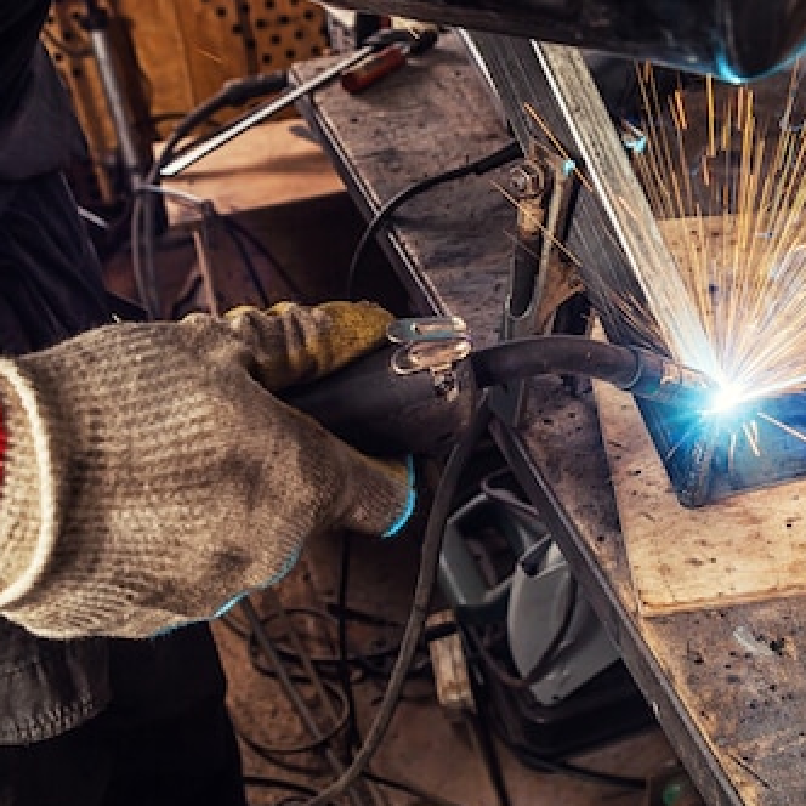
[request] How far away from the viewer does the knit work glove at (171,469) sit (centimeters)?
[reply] 54.4
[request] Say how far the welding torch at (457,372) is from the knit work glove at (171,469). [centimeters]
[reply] 11.7
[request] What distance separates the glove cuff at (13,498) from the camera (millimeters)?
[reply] 515
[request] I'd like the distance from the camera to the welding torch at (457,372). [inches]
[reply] 23.2
